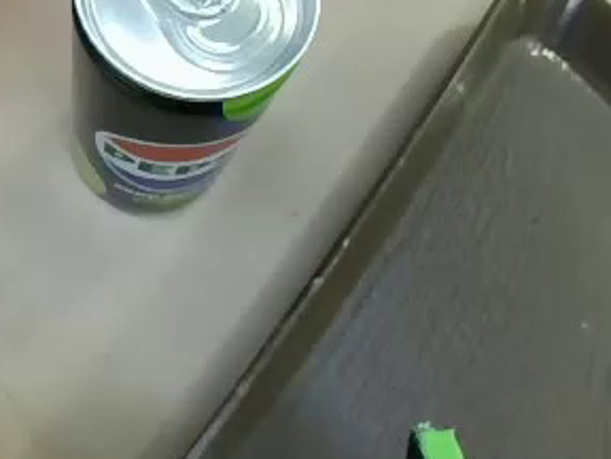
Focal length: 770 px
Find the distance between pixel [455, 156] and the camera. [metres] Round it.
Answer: 0.28
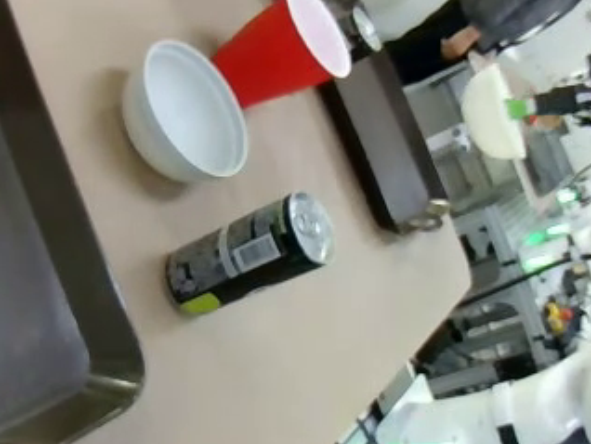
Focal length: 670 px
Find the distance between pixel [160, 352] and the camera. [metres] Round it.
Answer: 0.45
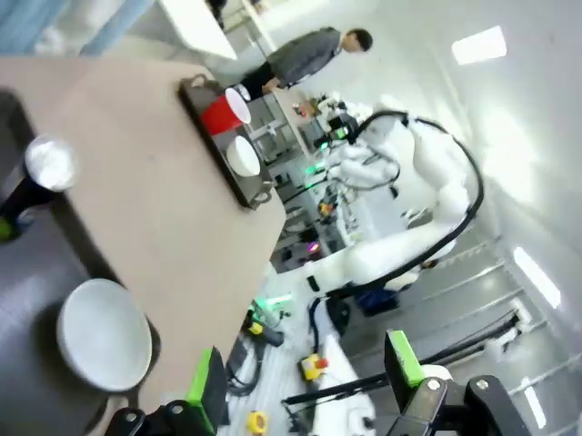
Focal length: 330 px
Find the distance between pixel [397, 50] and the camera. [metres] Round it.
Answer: 3.41
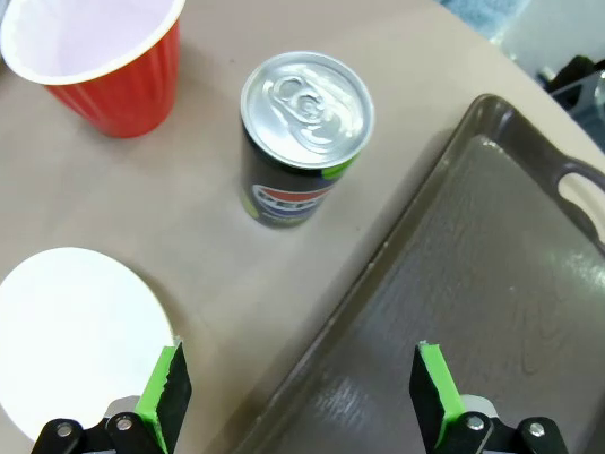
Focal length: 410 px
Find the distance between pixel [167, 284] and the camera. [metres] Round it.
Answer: 0.24
